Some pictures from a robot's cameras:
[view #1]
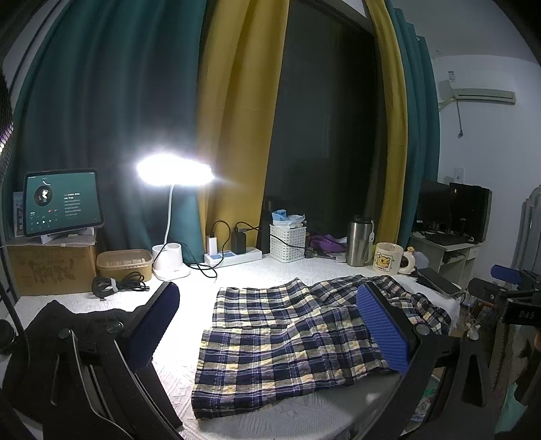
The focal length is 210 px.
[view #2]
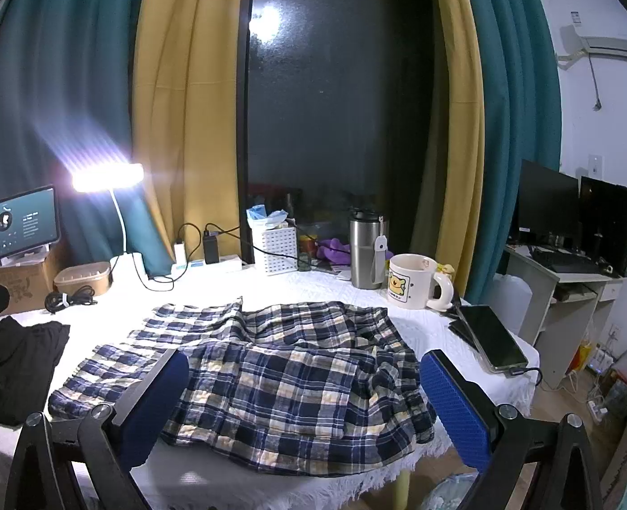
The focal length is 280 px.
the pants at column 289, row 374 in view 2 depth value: 10.8 inches
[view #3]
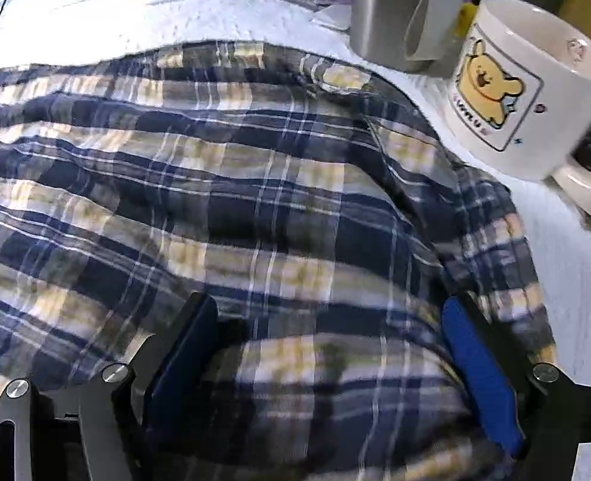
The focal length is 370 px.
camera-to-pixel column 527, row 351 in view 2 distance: 13.3 inches
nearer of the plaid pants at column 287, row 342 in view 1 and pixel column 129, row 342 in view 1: Pixel column 129, row 342 in view 1
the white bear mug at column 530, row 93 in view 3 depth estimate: 5.7 inches
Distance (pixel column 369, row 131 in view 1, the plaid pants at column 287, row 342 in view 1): 41.0 inches
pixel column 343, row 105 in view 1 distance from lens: 33.8 inches
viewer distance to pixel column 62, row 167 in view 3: 5.6 inches
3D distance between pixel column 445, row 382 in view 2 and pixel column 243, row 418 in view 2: 9.0 inches
